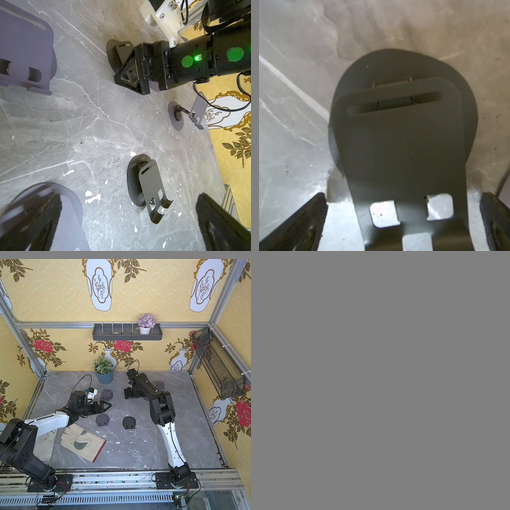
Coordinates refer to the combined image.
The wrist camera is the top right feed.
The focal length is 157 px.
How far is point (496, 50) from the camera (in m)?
0.08
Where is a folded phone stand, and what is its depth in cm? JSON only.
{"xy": [400, 140], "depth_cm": 7.3}
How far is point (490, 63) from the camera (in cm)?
8.3
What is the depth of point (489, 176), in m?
0.10
